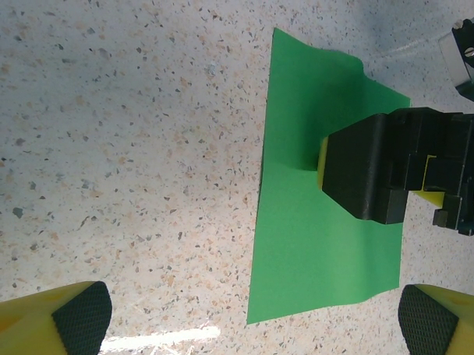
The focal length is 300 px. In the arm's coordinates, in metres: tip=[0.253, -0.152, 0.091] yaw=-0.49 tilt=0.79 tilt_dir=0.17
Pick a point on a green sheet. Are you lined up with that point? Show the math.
Green sheet: at (320, 257)
Where the gripper would land, going straight down: (155, 249)
Gap right in the picture ≈ 0.130 m
Gap up in the picture ≈ -0.023 m
Picture right, in the arm's axes = (cos(yaw), sin(yaw)) = (cos(-0.49), sin(-0.49)) = (0.882, -0.471)
Picture up, in the arm's axes = (-sin(yaw), cos(yaw)) = (0.471, 0.882)
Move = gap right × picture right + gap up × picture up = 0.130 × (0.882, -0.471) + (-0.023) × (0.471, 0.882) = (0.104, -0.082) m
Goal = tip + move = (0.253, -0.152) + (0.104, -0.082) = (0.357, -0.234) m
Distance to move = √(0.104² + (-0.082)²) = 0.132 m
Lined up (within 0.02 m)? 0.132 ≥ 0.02, so no
